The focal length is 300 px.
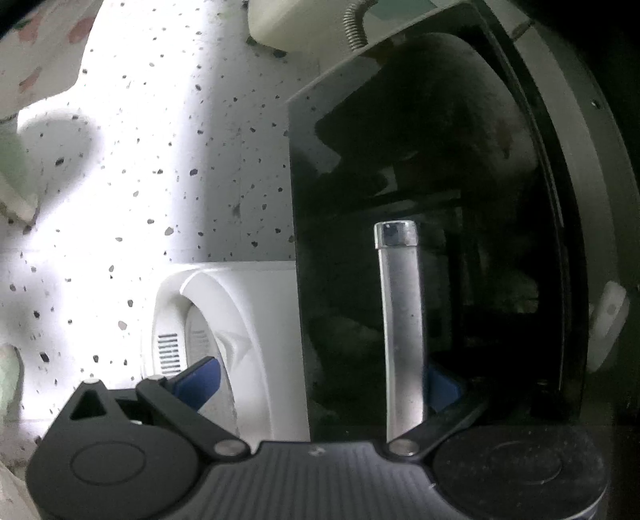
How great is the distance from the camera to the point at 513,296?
12.1 cm

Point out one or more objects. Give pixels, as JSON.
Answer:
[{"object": "drawer handle", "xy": [400, 328]}]

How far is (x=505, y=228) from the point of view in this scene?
0.404ft

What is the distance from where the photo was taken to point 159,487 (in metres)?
0.042
